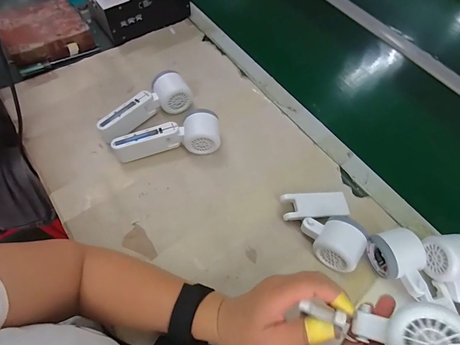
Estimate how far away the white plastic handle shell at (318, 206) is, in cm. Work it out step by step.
Edge pixels: (282, 215), (349, 211)
Real span ≈ 10.2 cm
Span in pixels = √((349 - 282)² + (215 - 211)²) = 67 px
Focal length ≈ 290 px
Depth = focal length × real span / span in pixels = 290 × 10.2 / 67 = 44.1 cm
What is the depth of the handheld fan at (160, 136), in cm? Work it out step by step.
Edge pixels: (110, 142), (219, 130)
Real span ≈ 17.7 cm
Span in pixels = √((219 - 110)² + (142 - 130)²) = 110 px
Depth = focal length × real span / span in pixels = 290 × 17.7 / 110 = 46.7 cm
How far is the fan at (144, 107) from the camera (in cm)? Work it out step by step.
Edge pixels: (103, 138), (186, 83)
Real span ≈ 17.1 cm
Span in pixels = √((186 - 103)² + (138 - 83)²) = 100 px
Depth = focal length × real span / span in pixels = 290 × 17.1 / 100 = 49.6 cm
